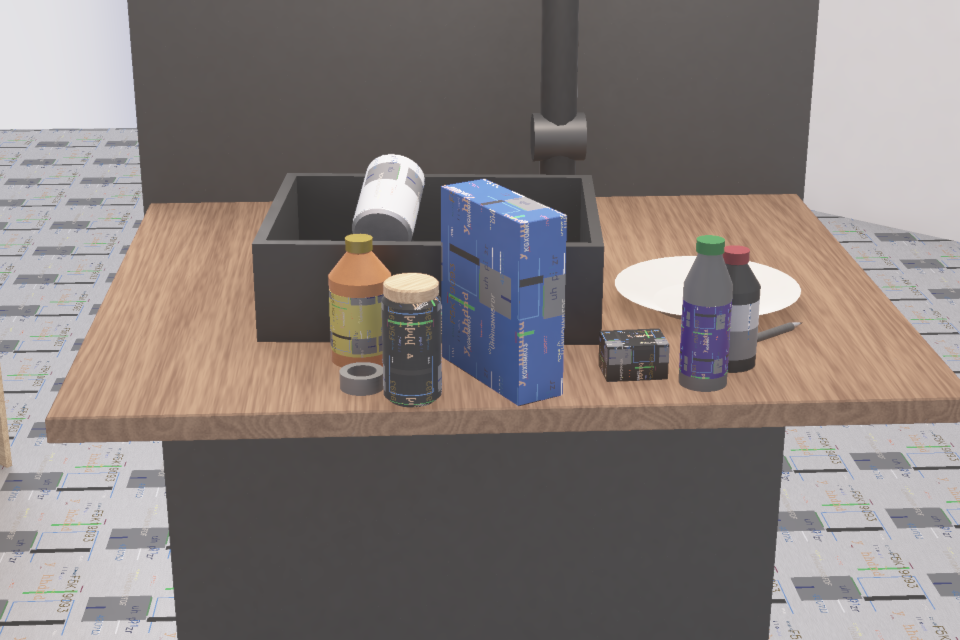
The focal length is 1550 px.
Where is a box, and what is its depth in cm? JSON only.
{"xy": [503, 289], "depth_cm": 161.6}
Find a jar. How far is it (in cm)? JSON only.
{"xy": [411, 340], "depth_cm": 159.9}
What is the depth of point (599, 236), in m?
1.79
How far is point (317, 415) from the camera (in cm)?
162.3
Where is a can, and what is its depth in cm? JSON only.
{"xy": [389, 199], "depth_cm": 186.6}
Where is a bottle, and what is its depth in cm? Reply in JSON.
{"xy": [706, 319], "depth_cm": 164.3}
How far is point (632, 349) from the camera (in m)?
1.69
